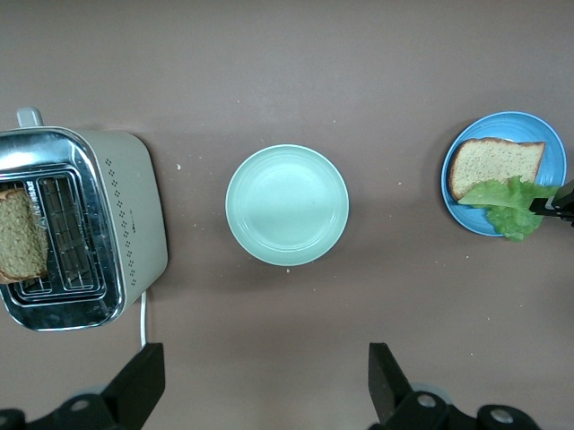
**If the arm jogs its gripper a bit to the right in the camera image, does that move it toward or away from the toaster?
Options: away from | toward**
away from

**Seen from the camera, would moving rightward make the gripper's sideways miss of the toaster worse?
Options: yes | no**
yes

